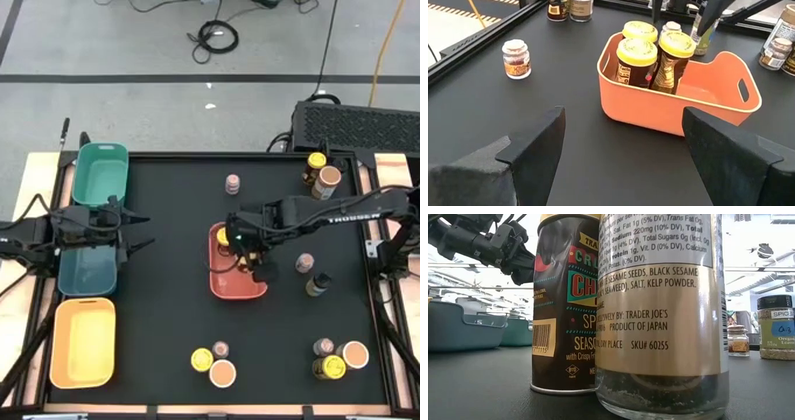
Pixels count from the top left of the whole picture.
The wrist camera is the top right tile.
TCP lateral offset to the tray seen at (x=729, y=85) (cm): right by 18.5
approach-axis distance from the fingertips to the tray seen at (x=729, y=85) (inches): 9.3
